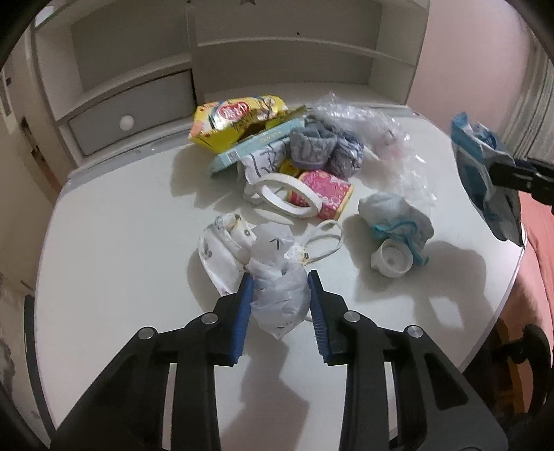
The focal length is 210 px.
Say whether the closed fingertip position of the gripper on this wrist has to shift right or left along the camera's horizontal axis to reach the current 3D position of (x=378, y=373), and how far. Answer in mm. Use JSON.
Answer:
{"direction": "right", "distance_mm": 31}

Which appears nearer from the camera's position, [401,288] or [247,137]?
[401,288]

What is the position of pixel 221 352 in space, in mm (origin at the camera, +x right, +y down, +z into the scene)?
(-20, 45, 64)

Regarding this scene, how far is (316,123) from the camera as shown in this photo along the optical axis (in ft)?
0.664

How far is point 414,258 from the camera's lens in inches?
5.91

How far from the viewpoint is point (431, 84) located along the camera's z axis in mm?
602

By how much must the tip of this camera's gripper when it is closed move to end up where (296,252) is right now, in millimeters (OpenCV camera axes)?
(12, -18, 3)

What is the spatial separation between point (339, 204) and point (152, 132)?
30.8 centimetres

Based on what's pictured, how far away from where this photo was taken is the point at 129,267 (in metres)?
0.152

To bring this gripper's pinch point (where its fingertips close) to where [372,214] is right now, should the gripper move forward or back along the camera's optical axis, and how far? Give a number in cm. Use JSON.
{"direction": "forward", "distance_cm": 3.1}

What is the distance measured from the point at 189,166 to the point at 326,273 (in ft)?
0.628

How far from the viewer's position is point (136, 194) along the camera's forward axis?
0.203 m

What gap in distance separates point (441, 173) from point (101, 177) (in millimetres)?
514

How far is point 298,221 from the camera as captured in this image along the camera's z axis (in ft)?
0.619

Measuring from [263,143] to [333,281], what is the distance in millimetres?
137

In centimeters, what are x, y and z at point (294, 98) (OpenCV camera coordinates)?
(3.4, -24.6, 36.0)

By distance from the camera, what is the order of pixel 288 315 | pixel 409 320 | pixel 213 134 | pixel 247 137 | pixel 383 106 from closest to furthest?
pixel 288 315 < pixel 409 320 < pixel 213 134 < pixel 247 137 < pixel 383 106

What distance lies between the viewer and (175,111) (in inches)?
11.22

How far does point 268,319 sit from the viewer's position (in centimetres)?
10.8

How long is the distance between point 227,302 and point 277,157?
15.0cm

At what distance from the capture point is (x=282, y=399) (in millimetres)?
105

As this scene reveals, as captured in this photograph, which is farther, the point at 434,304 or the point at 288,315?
the point at 434,304

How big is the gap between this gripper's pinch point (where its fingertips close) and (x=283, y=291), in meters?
0.021

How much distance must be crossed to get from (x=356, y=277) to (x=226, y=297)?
107 mm

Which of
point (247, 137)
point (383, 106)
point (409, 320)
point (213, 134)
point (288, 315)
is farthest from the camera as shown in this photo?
point (383, 106)

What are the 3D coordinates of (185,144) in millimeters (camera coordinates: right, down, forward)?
(-127, -113, 260)

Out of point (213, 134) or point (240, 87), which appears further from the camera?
point (240, 87)
